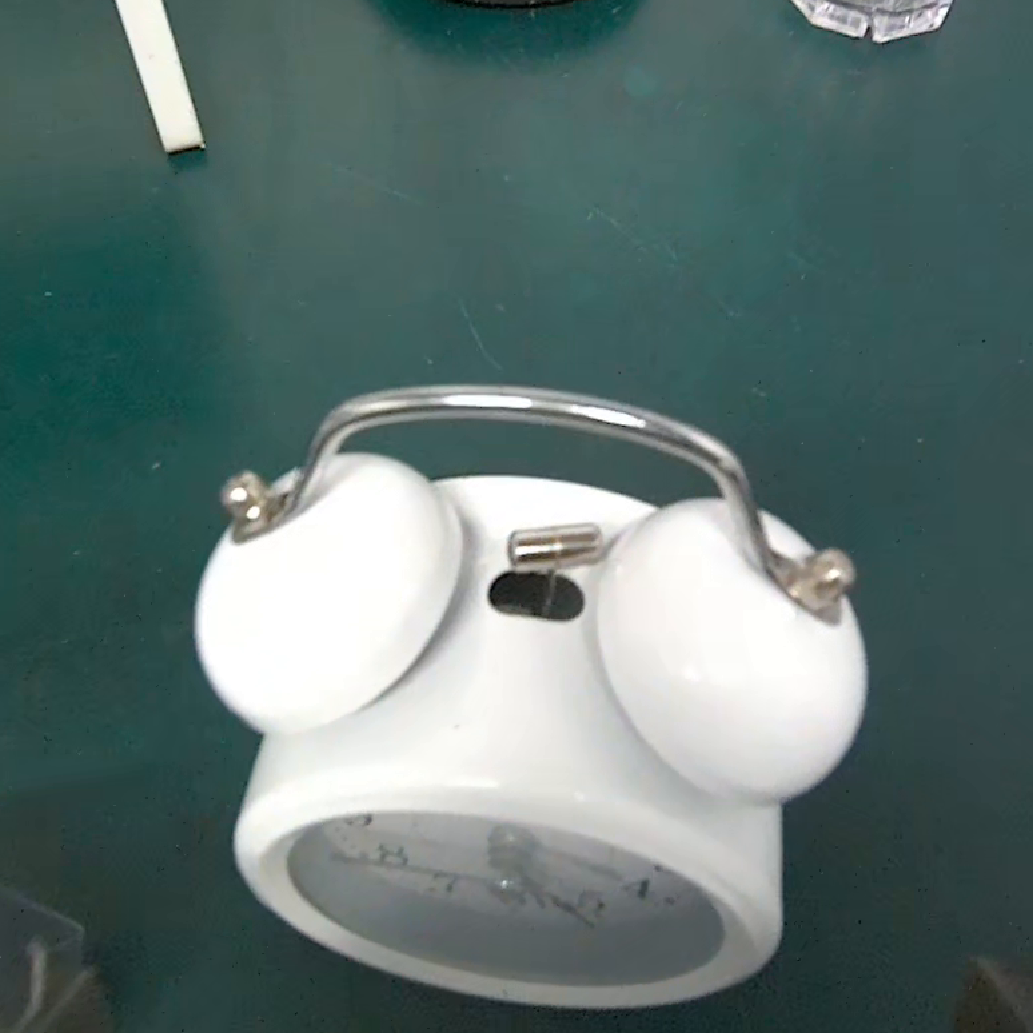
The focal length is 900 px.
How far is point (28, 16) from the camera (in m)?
0.340
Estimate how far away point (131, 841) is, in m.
0.186
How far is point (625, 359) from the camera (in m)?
0.261
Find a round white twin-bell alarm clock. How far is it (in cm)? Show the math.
Location: (545, 677)
Opposite edges: (196, 613), (831, 770)
Apparent size = sqrt((831 - 196)^2 + (770 - 613)^2) = 654 px
True size ≈ 7.5 cm
Depth = focal length * true size / apparent size = 900 * 7.5 / 654 = 10.3 cm
